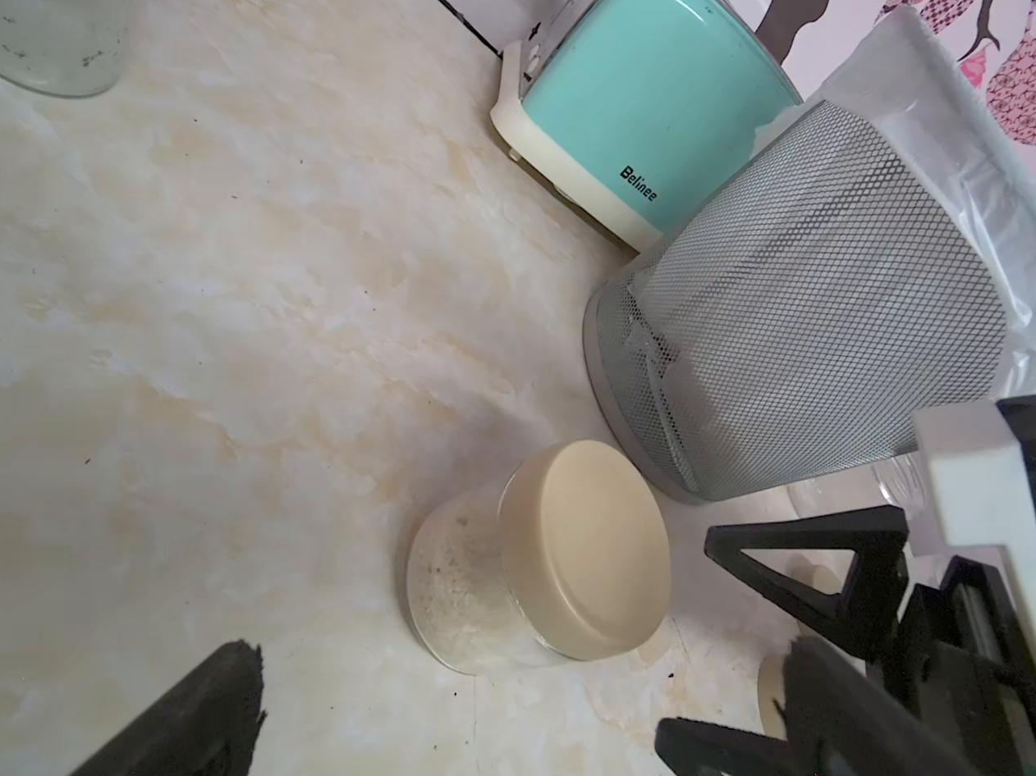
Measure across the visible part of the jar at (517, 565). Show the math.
True span ≈ 12.5 cm
Edge pixels: (406, 591), (665, 532)
Span in the image = √((665 − 406)² + (591 − 532)²) = 266 px
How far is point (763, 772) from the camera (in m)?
0.153
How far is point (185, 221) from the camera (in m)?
0.282
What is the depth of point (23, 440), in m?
0.207
